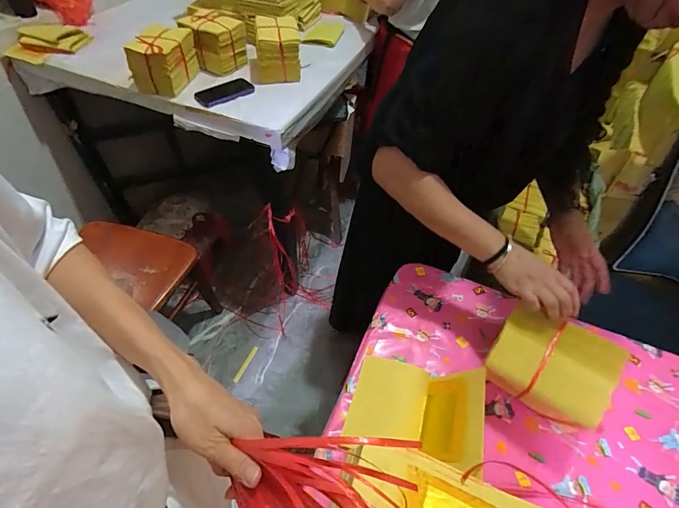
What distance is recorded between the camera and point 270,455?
0.306m

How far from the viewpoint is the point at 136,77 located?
100.8 centimetres

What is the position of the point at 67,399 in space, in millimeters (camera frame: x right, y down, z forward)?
(-150, 80, 201)

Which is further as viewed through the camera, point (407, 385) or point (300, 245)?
point (300, 245)

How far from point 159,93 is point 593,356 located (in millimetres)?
1164

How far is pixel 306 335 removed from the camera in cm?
147.9

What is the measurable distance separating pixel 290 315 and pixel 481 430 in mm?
1089

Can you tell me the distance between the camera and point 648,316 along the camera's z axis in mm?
1134

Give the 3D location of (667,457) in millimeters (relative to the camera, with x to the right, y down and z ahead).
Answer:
(519, 323, 581)

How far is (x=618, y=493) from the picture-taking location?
54.6cm

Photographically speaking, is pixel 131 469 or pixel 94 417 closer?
pixel 94 417

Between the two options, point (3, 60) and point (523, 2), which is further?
point (3, 60)

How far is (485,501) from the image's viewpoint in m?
0.426

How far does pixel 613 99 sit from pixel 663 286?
668mm

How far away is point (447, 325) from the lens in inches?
27.80

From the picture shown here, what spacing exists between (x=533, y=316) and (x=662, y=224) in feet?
2.539

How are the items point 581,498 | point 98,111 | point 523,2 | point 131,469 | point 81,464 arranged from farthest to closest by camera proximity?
point 98,111 > point 581,498 > point 523,2 > point 131,469 > point 81,464

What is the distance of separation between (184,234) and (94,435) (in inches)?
56.35

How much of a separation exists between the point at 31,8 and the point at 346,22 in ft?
3.458

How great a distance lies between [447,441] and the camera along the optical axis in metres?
0.533

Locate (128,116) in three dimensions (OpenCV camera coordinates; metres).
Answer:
(-0.783, -0.508, 1.365)

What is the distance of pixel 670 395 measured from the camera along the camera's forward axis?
2.097 ft

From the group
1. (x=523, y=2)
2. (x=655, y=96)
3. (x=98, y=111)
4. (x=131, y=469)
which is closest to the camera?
(x=131, y=469)
